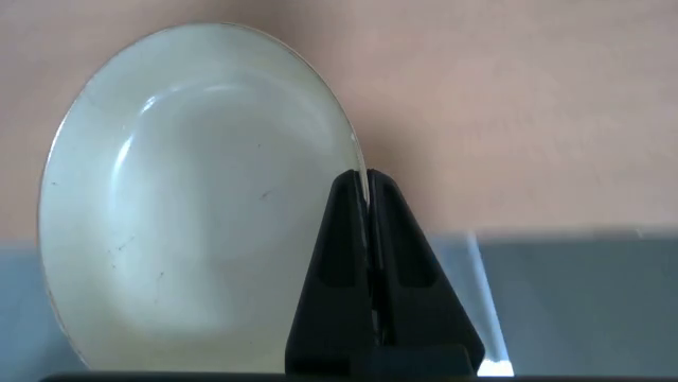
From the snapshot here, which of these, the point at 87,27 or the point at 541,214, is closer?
the point at 541,214

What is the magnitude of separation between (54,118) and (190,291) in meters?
0.148

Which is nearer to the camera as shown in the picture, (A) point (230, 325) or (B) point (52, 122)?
(A) point (230, 325)

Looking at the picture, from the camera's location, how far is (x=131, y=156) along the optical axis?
16.9 cm

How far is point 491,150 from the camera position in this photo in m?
0.165

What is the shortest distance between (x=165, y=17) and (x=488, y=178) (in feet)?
0.691

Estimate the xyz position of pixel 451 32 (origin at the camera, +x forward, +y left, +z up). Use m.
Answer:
(0.182, -0.060, 0.082)

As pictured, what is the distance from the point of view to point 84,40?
0.726 ft

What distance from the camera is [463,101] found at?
173 mm

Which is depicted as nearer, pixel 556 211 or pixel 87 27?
pixel 556 211

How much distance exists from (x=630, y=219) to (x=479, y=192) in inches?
2.49

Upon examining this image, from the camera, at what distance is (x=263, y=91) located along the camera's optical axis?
0.509 feet

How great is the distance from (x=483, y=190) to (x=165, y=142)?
15.2 cm

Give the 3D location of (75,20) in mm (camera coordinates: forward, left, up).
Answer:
(226, 170, 110)

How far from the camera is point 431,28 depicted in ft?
0.604

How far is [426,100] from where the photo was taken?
176 mm

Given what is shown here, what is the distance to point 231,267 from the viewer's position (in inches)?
6.17
